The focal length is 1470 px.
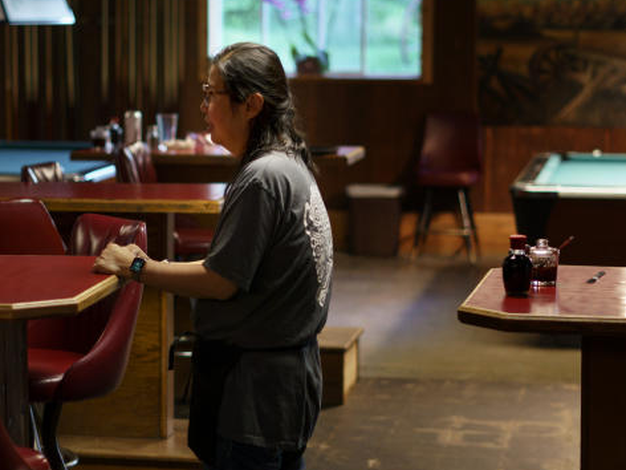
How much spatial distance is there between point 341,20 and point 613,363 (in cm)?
761

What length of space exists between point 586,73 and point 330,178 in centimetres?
192

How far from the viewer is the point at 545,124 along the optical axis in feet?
34.1

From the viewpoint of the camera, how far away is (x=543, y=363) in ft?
22.1

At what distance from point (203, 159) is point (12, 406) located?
15.4ft

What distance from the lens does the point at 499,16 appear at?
405 inches

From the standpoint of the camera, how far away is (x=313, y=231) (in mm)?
3042

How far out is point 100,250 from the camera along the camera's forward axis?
4307mm

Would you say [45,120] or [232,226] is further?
[45,120]

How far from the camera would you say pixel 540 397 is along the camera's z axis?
19.8 feet

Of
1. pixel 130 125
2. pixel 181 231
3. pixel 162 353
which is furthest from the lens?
pixel 130 125

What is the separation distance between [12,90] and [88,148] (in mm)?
1915

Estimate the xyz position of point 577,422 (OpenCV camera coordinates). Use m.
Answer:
(0.99, 0.70, 5.62)

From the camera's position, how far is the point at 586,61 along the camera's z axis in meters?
10.3

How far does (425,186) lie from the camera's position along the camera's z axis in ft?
34.0

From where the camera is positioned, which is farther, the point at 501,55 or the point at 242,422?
the point at 501,55

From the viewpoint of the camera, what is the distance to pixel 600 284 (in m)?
3.88

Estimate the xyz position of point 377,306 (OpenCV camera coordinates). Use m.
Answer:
(0.35, 0.39, 8.19)

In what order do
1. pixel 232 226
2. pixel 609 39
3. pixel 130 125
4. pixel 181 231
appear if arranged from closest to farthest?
pixel 232 226 → pixel 181 231 → pixel 130 125 → pixel 609 39

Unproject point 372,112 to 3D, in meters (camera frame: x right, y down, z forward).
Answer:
(0.42, -0.88, 10.64)

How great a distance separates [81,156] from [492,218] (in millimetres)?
3372

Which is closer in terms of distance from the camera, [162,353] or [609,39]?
[162,353]

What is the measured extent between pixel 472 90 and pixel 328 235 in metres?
7.57
